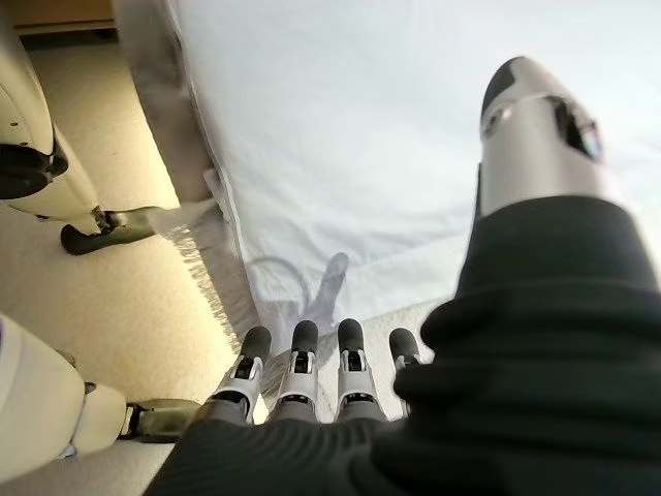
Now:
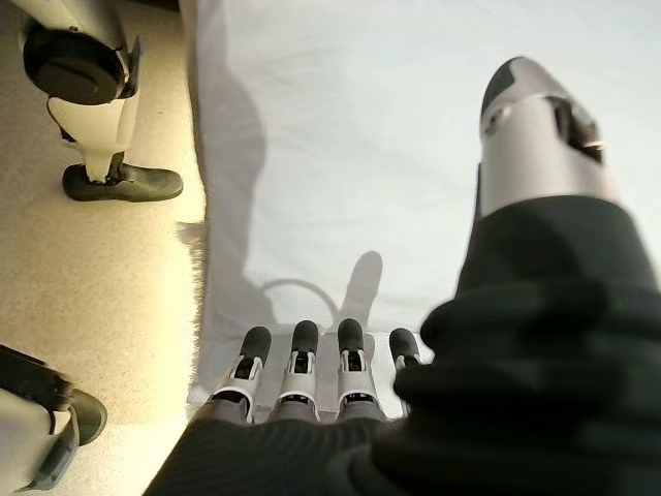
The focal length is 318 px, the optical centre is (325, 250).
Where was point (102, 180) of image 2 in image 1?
[97, 231]
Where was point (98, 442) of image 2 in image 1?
hidden
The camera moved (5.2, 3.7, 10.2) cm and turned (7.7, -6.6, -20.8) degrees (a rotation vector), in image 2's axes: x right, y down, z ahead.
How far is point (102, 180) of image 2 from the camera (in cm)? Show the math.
Match in image 1: (97, 231)
Lens distortion: small
Without the rotation = (97, 231) rotated by (-7.7, 6.6, 20.8) degrees = (163, 206)
Parallax in x = 163 − 102 = 61 px
Pixels from centre = 163 − 325 = -162 px
Depth = (focal length × move right − pixels from centre × move ahead) ÷ parallax = (318 × 5.2 − (-162) × 10.2) ÷ 61 = (1653.6 − (-1652.4)) ÷ 61 = 3306 ÷ 61 = 54.2 cm
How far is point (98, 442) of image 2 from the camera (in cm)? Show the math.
Match in image 1: hidden, so can't triangulate
Estimated depth ≈ 41.6 cm
